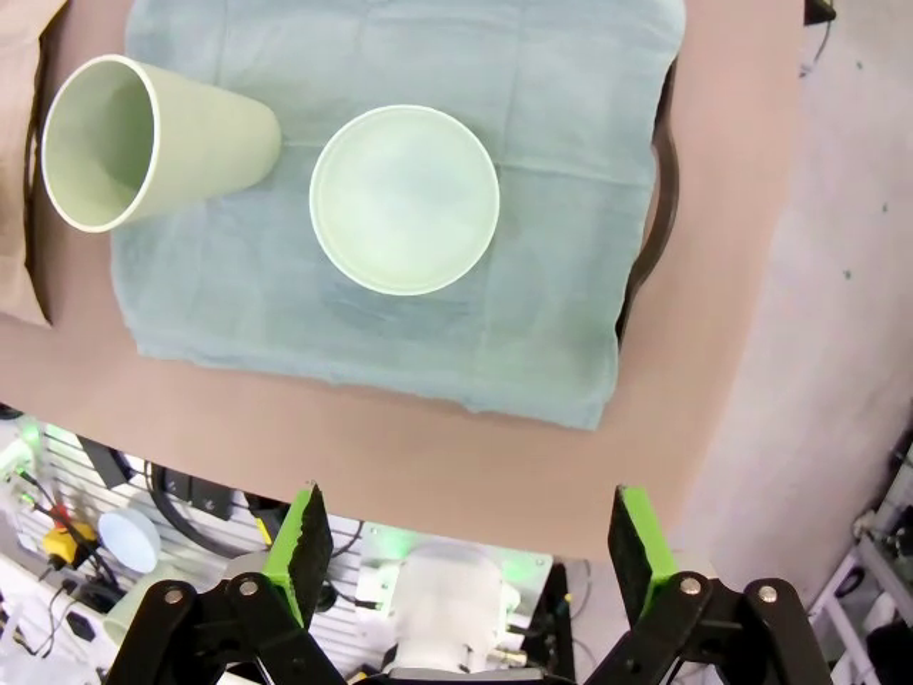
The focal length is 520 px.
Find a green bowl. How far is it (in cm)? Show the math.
Position in the image: (404, 199)
Endpoints: (320, 242), (490, 157)
Apparent span = √((490 - 320)² + (242 - 157)²) = 190 px
Actual span ≈ 11.7 cm
Distance = focal length × actual span / apparent span = 520 × 11.7 / 190 = 32.0 cm
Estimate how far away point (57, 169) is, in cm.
20.0
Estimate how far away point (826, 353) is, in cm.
123.1
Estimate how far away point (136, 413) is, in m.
0.439
